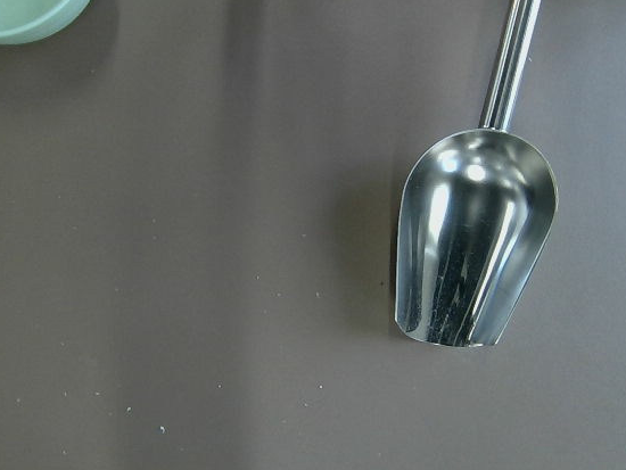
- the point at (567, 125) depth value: 37.6 cm
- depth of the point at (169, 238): 36.7 cm
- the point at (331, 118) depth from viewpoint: 37.1 cm
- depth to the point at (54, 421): 36.2 cm
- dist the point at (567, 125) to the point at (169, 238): 29.2 cm
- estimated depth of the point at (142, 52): 36.8 cm
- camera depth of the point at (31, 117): 36.5 cm
